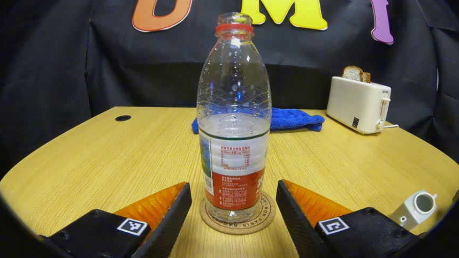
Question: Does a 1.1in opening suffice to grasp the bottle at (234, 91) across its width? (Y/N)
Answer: N

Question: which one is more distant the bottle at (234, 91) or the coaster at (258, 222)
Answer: The coaster is the farther one.

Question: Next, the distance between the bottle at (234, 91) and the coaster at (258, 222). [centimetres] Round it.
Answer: About 15cm, straight-line.

